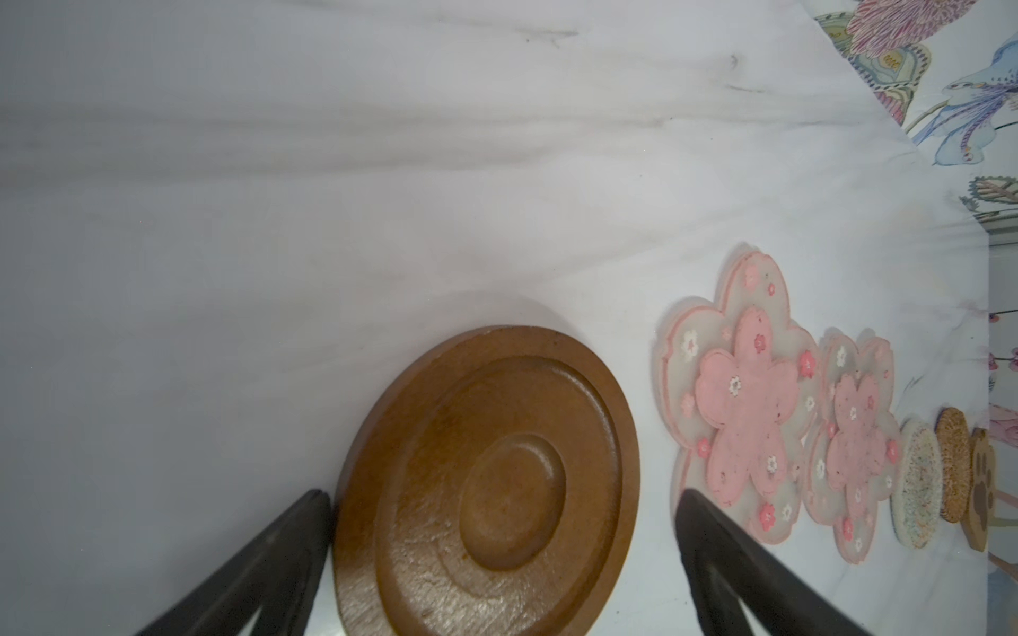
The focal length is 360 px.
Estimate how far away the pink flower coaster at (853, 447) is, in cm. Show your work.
Real span ≈ 14.7 cm
Opposite edges: (836, 543), (873, 338)
Span in pixels = sqrt((873 - 836)^2 + (543 - 338)^2) = 208 px
Depth = focal length * real span / span in pixels = 360 * 14.7 / 208 = 25.4 cm
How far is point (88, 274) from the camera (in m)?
0.078
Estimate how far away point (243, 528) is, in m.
0.089
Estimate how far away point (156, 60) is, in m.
0.084
